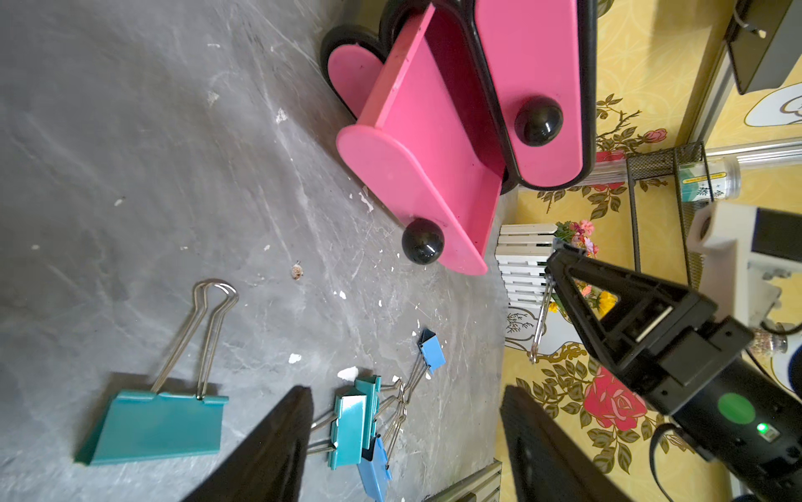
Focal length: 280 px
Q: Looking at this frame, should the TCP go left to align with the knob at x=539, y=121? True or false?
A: False
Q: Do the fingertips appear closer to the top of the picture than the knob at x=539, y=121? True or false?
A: False
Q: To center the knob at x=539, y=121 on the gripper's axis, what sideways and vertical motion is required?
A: 91 mm to the right and 72 mm up
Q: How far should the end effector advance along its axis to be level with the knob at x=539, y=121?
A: 137 mm
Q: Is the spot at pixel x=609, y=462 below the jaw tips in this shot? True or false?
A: True
